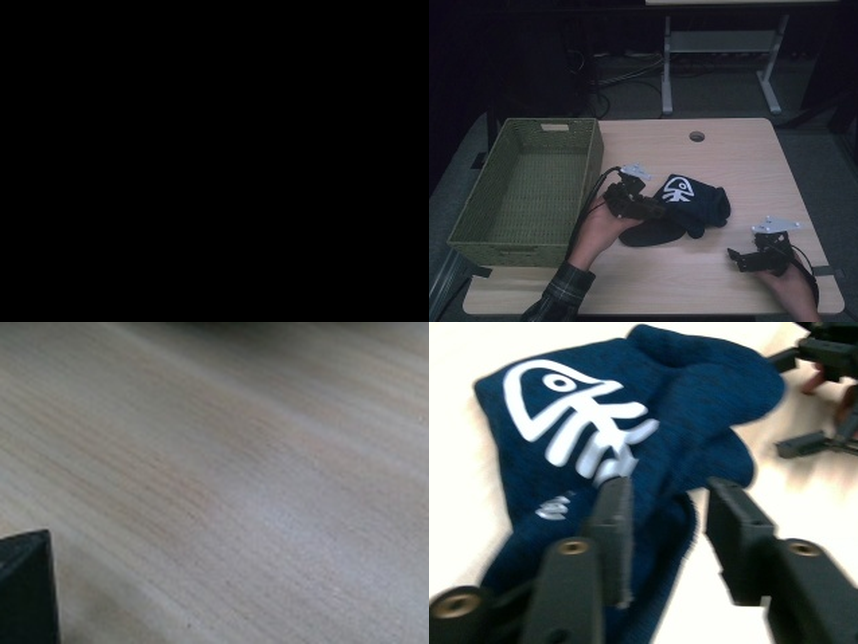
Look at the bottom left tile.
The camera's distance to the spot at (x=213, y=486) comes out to 11.4 centimeters.
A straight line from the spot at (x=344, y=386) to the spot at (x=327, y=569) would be 4.7 centimeters long.
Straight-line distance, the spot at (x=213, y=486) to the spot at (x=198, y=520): 0.9 centimeters.
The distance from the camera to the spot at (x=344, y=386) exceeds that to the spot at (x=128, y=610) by 2.4 centimeters.
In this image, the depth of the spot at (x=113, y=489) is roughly 11.6 centimeters.
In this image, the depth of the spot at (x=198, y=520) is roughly 11.1 centimeters.
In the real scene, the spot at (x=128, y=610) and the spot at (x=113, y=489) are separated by 2.7 centimeters, point to point.
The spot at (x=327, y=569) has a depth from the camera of 10.3 centimeters.
